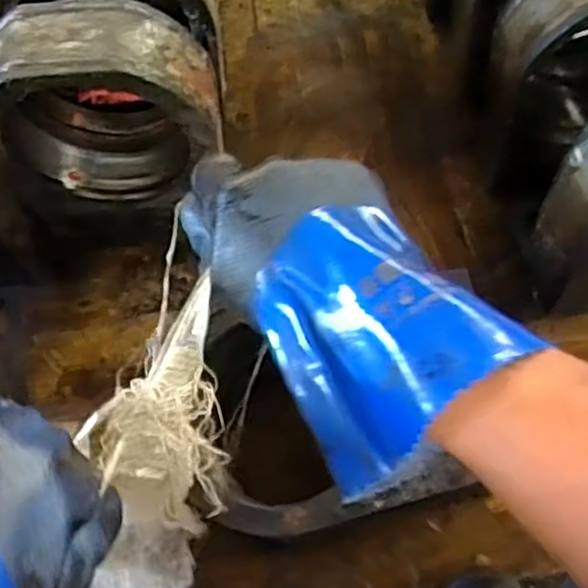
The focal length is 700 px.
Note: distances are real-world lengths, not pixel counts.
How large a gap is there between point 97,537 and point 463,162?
780 mm

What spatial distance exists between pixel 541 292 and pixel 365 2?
20.25 inches

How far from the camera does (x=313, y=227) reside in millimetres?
324

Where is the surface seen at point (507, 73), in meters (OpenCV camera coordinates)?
(0.215, -0.222, 0.711)

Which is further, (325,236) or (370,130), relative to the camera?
(370,130)

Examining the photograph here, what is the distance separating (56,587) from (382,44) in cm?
90.6

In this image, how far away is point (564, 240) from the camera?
718mm

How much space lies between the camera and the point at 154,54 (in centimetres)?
62.8

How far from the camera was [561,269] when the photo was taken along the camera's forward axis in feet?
2.489

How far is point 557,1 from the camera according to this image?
0.642 metres

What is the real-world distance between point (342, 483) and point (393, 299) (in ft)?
0.271

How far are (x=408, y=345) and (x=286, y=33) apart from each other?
32.72 inches

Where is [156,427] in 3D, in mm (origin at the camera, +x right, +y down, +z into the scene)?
(-61, 60, 314)

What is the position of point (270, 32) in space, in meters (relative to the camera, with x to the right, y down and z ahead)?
(-0.034, -0.381, 1.024)

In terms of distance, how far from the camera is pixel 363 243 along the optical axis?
31.8 centimetres

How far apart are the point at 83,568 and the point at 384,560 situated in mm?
497

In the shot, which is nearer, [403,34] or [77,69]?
[77,69]

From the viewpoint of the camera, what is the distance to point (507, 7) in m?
0.702

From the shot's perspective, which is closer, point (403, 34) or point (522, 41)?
point (522, 41)

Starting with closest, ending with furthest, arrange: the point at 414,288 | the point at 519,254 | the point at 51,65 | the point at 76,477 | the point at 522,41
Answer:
the point at 76,477
the point at 414,288
the point at 51,65
the point at 522,41
the point at 519,254

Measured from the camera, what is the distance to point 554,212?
2.314 feet

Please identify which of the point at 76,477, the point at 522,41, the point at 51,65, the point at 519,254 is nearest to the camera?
the point at 76,477

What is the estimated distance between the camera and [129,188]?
0.789m
